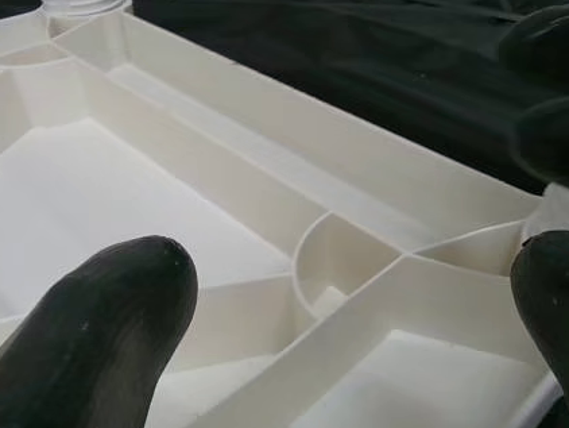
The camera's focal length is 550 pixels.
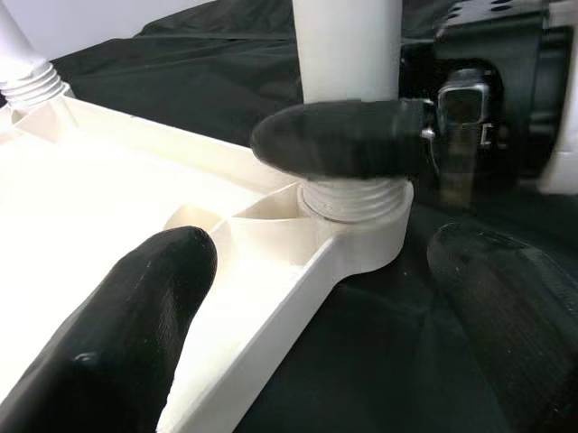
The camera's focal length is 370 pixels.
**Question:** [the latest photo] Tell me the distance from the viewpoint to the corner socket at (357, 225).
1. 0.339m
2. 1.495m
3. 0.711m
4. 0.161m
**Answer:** 4

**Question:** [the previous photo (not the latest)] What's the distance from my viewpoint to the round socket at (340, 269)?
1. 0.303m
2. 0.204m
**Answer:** 2

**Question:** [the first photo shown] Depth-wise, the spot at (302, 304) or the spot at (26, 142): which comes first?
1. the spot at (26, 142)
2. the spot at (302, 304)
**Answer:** 2

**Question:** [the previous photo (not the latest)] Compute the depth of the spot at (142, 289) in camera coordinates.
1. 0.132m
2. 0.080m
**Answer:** 2

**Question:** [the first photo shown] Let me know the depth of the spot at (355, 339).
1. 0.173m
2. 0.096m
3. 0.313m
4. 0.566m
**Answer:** 1

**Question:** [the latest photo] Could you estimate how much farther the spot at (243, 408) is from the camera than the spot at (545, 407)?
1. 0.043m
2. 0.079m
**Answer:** 2

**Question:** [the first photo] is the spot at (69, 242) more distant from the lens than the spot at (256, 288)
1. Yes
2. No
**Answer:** 1

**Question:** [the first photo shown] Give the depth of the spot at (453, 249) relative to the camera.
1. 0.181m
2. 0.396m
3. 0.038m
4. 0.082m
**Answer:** 1

